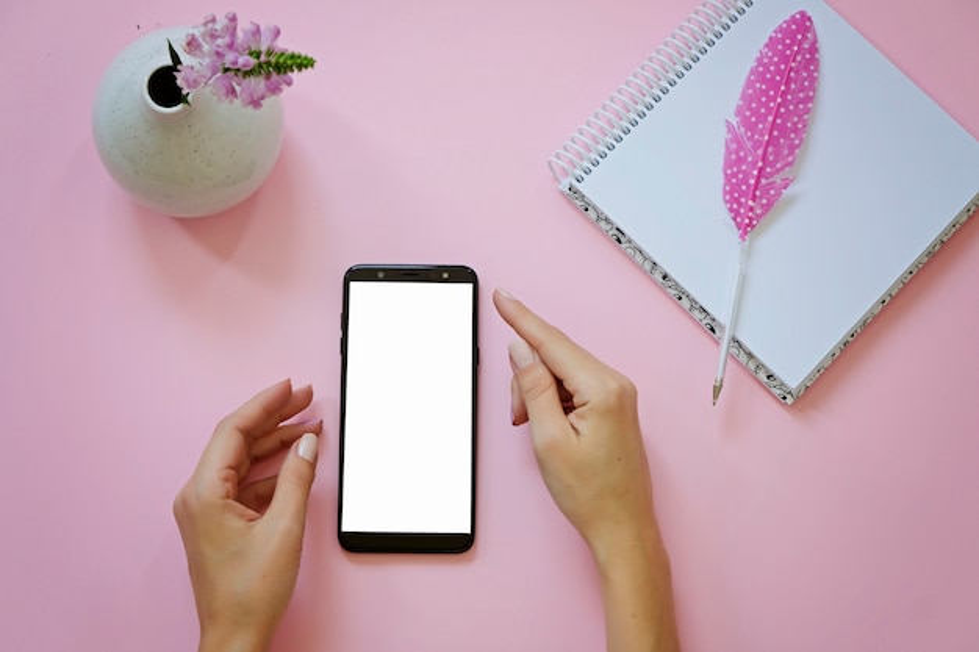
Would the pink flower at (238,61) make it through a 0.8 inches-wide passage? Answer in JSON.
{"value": false}
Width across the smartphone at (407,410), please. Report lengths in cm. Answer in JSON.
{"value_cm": 7.2}
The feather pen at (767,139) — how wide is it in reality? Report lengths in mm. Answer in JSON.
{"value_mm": 41}
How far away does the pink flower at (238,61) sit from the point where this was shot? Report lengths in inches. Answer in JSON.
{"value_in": 24.2}
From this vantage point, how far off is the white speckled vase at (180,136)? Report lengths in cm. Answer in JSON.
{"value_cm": 66.8}
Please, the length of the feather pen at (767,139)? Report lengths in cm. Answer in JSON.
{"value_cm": 22.1}
